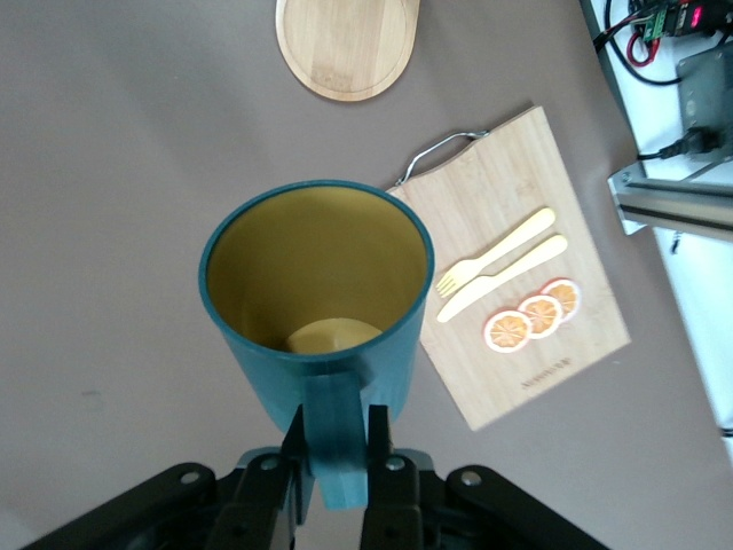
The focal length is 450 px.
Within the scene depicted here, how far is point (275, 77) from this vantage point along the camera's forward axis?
1.454 feet

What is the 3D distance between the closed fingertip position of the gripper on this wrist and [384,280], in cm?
7.3

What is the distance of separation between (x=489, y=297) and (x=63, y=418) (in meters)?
0.517

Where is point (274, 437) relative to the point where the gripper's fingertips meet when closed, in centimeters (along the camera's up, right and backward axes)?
(-13.6, -11.0, -39.3)

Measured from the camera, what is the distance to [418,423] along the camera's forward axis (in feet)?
1.918

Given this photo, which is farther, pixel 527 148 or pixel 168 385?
pixel 168 385

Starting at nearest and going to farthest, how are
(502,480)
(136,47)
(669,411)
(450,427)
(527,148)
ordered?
(502,480) < (136,47) < (527,148) < (450,427) < (669,411)

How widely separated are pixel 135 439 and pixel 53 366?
0.413 feet

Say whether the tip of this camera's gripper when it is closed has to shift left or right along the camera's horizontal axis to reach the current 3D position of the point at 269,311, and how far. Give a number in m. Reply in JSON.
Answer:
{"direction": "left", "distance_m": 0.035}

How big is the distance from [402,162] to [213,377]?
0.331 m

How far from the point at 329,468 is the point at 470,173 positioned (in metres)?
0.415

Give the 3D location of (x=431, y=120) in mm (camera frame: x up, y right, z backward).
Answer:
(172, 66, -478)

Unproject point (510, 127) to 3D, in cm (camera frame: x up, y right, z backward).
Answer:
(16.4, 15.1, -47.7)

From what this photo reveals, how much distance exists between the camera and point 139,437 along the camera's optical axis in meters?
0.530

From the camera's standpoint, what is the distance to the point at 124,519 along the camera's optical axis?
96mm

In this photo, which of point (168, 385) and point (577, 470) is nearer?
point (168, 385)

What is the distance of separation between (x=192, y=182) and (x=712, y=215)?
1.647 feet

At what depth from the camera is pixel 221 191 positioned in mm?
466

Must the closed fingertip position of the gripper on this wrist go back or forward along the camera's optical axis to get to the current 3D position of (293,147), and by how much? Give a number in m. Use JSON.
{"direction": "forward", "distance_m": 0.300}

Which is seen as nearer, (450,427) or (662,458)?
(450,427)

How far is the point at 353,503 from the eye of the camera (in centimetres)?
14.5

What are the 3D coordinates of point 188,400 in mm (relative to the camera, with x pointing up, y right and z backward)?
(-144, -216, -526)

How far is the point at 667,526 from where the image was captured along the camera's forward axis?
2.336ft

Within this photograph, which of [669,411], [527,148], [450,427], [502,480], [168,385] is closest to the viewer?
[502,480]

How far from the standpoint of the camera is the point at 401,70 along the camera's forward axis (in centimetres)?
45.0

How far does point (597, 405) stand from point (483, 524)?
0.611 meters

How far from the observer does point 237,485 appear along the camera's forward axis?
117 millimetres
